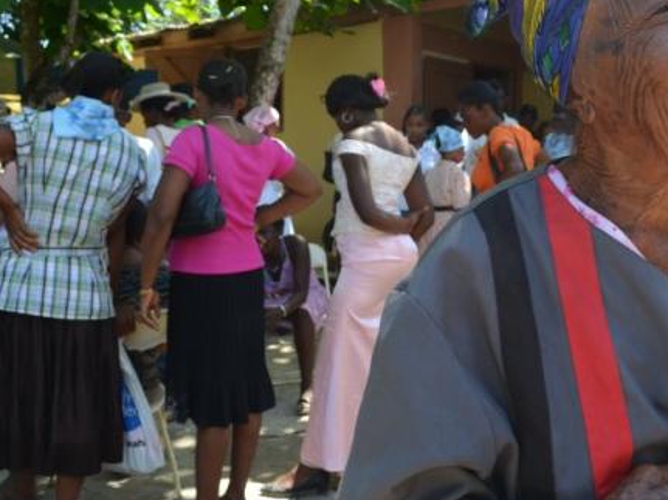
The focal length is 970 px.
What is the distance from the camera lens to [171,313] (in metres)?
4.06

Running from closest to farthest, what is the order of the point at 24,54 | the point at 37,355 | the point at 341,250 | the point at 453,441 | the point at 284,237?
the point at 453,441, the point at 37,355, the point at 341,250, the point at 284,237, the point at 24,54

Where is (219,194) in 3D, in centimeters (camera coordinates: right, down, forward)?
(-46, -23, 394)

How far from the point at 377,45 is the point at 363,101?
659 cm

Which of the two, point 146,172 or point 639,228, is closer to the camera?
point 639,228

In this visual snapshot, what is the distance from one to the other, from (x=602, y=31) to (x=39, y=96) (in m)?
6.62

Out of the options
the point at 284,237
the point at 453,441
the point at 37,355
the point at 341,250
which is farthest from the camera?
the point at 284,237

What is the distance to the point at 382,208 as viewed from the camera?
4.51 metres

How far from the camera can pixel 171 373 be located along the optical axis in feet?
13.4

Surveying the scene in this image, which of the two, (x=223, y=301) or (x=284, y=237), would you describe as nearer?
(x=223, y=301)

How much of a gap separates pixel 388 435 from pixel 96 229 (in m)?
2.95

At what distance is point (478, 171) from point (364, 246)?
232 cm

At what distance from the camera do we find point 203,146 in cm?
394

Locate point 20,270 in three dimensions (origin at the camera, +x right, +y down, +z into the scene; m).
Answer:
(-1.21, 0.08, 3.86)

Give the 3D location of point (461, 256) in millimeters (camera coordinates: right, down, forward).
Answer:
(166, 8, 1261)

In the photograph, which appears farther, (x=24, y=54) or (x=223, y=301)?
(x=24, y=54)

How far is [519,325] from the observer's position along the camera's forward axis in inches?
48.4

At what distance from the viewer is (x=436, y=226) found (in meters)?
6.64

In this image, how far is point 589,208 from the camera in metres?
1.32

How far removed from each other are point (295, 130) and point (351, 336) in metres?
7.94

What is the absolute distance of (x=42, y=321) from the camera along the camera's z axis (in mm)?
3886

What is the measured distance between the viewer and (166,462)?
16.7ft

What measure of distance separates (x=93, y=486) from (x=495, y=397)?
4.00 meters
